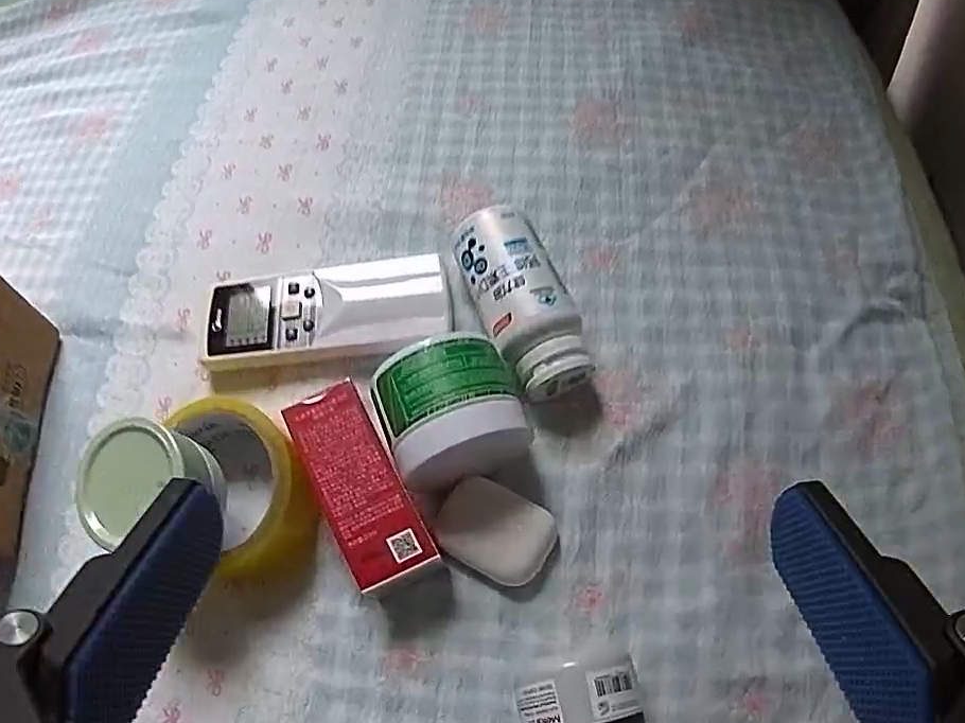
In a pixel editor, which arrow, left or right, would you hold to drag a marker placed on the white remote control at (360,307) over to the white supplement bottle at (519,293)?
right
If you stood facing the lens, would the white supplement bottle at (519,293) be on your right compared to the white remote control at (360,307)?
no
